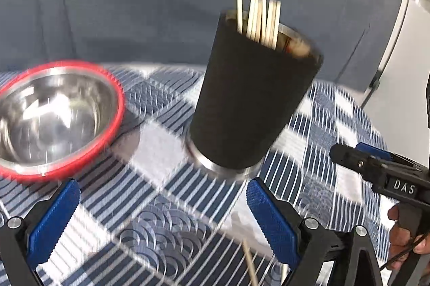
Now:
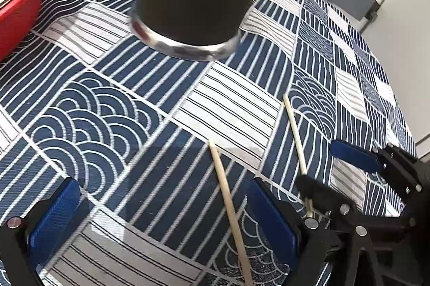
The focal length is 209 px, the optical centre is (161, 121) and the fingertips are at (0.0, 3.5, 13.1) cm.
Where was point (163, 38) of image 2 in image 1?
[211, 162]
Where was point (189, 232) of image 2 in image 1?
out of view
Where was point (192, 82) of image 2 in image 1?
[232, 200]
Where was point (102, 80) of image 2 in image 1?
[170, 203]
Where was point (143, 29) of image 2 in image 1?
[194, 151]
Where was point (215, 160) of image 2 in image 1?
[245, 253]
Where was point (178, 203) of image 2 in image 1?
[222, 281]
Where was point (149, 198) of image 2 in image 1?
[205, 279]
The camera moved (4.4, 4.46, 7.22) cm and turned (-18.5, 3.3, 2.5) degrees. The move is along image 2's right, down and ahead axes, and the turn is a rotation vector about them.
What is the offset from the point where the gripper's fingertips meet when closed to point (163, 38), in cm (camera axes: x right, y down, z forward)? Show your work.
In image 1: (211, 162)
Lens distortion: too large to triangulate
Estimated depth ~ 16.8 cm
Right of the camera ~ 0.2 cm
Down from the camera ~ -7.1 cm
From the fingertips = (right, down, depth) - fingertips = (0.2, -7.1, 16.8) - (0.0, 3.5, 13.1) = (0.2, -10.6, 3.7) cm
Would the fingertips close on that exact spot? no
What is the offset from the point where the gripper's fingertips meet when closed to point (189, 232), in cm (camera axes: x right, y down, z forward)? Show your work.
In image 1: out of view, so can't triangulate
Estimated depth ~ 11.1 cm
Right of the camera ~ 1.7 cm
Down from the camera ~ 6.7 cm
From the fingertips = (right, down, depth) - fingertips = (1.7, 6.7, 11.1) - (0.0, 3.5, 13.1) = (1.7, 3.2, -2.0) cm
Would the fingertips close on that exact spot? no
